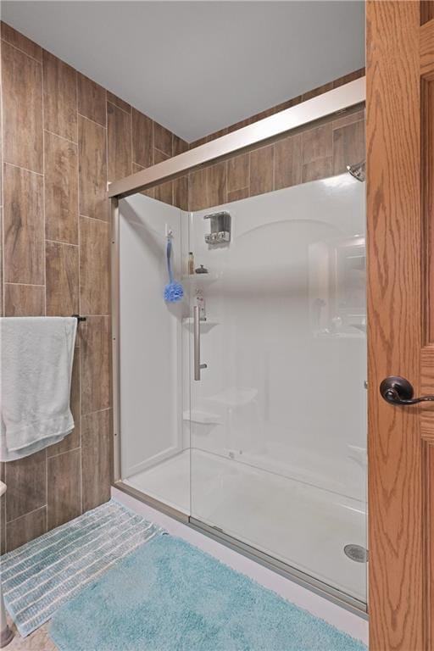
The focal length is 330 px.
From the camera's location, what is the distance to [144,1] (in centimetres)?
137

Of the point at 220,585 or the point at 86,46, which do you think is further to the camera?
the point at 86,46

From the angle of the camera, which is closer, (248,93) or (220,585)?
(220,585)

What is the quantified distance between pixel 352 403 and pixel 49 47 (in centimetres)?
233

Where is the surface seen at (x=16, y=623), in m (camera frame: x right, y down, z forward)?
(-0.69, 1.02, 1.13)

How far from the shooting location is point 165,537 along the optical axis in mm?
1572

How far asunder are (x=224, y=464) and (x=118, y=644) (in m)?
1.02

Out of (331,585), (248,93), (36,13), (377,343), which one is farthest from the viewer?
(248,93)

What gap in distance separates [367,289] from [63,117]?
1.73 meters

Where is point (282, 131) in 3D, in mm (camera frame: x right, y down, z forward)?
(248, -730, 1236)

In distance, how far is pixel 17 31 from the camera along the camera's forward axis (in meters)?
1.48

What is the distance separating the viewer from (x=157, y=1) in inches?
53.7

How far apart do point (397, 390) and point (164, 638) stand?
3.62ft

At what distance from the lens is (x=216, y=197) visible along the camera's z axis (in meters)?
2.12

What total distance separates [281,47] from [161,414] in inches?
85.0

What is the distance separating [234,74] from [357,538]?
237 centimetres

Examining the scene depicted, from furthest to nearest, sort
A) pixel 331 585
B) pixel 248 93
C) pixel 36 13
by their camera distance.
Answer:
1. pixel 248 93
2. pixel 36 13
3. pixel 331 585

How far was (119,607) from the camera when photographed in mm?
1184

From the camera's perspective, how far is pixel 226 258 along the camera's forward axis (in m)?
2.07

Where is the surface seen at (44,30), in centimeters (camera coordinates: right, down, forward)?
(-78, -134, 149)

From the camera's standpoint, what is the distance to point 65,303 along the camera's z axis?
169cm

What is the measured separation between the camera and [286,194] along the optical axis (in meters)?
1.96
